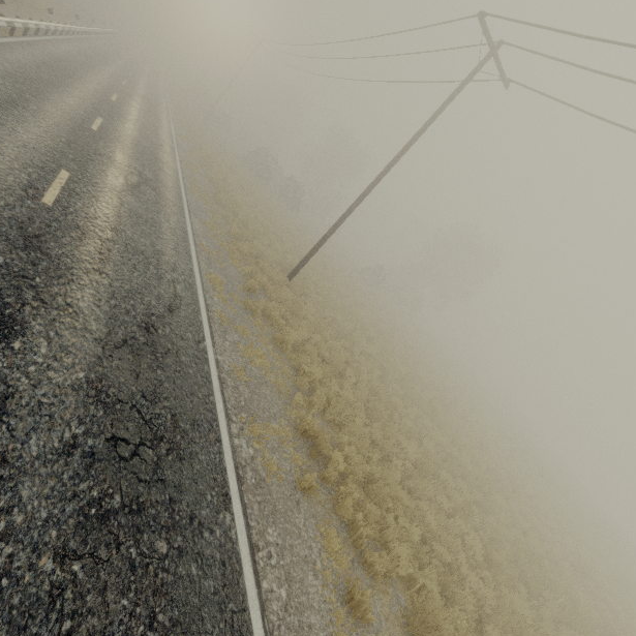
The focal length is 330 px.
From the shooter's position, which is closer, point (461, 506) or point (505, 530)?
point (461, 506)

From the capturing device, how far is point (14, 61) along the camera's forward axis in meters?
11.9

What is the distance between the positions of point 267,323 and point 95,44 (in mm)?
32818

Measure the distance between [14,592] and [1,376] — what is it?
2285mm

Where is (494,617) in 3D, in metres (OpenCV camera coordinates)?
(3.95, 6.69, 7.38)

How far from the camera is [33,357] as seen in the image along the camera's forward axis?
4.35 meters

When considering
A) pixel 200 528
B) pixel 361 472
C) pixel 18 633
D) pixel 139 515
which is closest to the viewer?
pixel 18 633

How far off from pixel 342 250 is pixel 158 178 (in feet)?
113

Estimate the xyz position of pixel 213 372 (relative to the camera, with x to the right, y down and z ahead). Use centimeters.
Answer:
(-217, 114, 689)

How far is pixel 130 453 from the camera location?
434 cm

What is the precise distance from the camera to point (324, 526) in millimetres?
6113

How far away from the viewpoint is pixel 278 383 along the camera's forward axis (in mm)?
8587

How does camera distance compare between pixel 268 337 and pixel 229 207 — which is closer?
pixel 268 337

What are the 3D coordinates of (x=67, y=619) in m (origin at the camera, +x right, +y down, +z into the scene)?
(-2.16, 2.61, 2.87)

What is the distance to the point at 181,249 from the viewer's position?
33.2 ft

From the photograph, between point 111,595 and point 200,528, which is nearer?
point 111,595

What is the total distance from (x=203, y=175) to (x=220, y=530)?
20.9 m

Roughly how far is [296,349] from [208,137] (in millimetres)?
32167

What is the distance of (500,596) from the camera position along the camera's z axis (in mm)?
8202

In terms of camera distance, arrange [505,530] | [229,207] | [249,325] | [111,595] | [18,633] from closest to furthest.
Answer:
[18,633]
[111,595]
[249,325]
[505,530]
[229,207]

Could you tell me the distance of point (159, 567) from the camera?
12.0 ft

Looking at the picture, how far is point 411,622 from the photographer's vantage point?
5.78m
